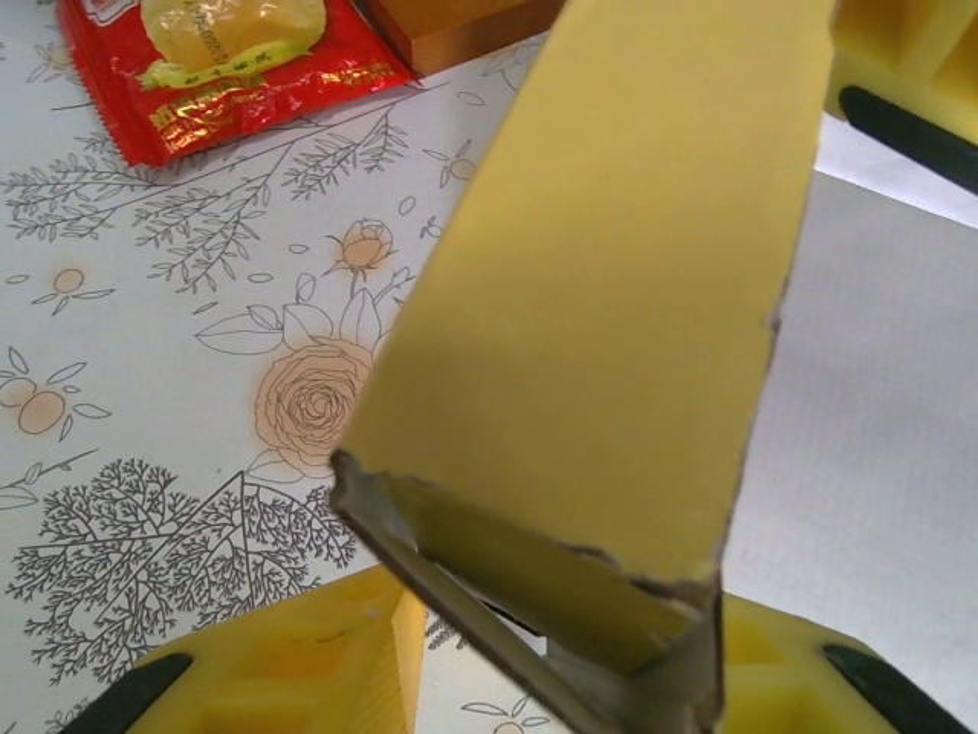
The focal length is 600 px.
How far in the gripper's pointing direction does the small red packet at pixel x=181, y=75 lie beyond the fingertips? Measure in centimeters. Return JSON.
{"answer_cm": 15.4}
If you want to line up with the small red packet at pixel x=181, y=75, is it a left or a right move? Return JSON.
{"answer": "left"}
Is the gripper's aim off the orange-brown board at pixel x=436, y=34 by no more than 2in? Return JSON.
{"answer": false}
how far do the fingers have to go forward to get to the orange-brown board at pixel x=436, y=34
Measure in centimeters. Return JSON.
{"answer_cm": 17.6}
